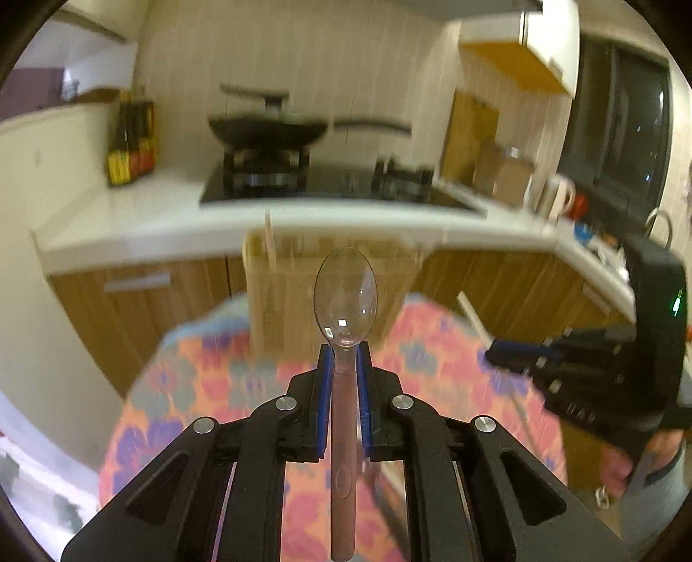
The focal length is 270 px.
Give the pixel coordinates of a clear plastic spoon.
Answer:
(345, 298)

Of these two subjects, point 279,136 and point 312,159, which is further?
point 312,159

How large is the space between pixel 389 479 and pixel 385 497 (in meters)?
0.02

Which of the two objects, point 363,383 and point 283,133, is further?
point 283,133

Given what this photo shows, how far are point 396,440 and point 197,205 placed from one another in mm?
485

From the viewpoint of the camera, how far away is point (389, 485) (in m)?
0.21

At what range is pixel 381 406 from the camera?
0.257 ft

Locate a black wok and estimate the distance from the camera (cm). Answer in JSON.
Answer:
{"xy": [268, 128], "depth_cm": 45.7}

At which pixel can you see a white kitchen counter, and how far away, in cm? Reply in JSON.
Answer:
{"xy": [130, 216], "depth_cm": 34.6}

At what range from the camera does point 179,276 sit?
0.39 meters

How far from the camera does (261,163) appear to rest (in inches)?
22.73

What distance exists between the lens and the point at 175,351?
284mm

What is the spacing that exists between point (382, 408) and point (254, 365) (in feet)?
0.86

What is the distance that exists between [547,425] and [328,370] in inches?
15.62

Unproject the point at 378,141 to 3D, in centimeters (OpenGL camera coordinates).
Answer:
(13.0, 57.8, -93.9)

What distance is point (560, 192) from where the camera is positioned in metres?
0.83

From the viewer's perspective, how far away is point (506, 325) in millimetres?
980

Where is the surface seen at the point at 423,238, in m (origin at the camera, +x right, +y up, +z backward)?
(0.157, 0.097, -0.516)

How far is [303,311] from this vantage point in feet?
0.90

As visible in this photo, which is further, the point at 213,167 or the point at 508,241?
the point at 213,167
